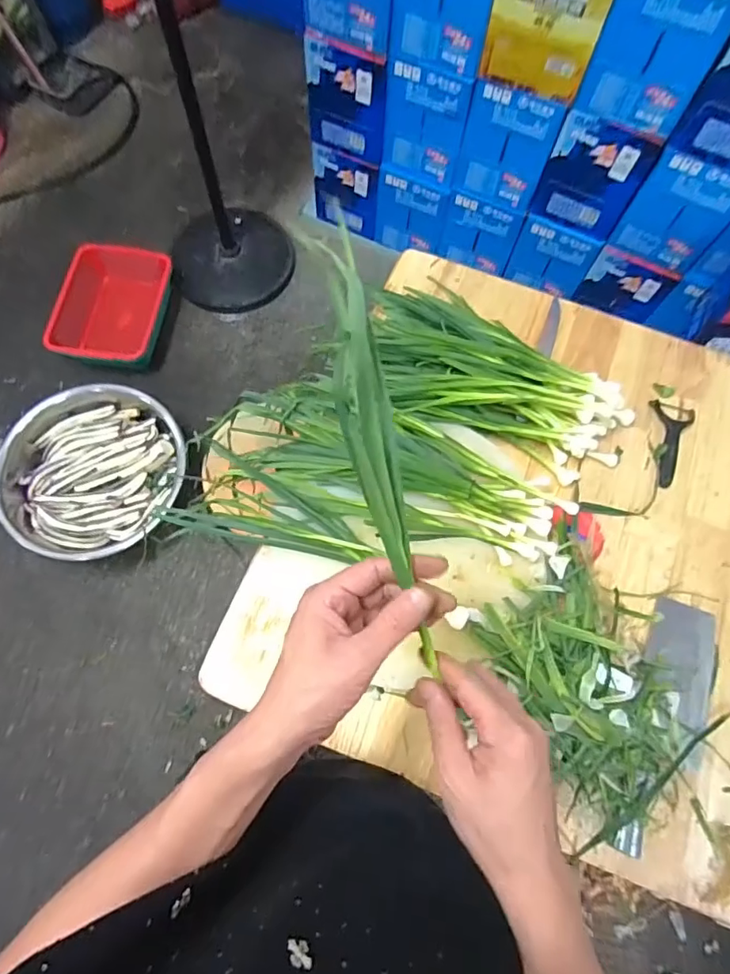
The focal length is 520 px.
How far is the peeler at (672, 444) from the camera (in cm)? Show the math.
Opposite edges: (657, 398), (665, 489)
Real size ≈ 13.9 cm
Size in the image = sqrt((665 - 657)^2 + (489 - 398)^2) = 91 px
Distance = focal length * real size / size in the image = 520 * 13.9 / 91 = 79.4 cm
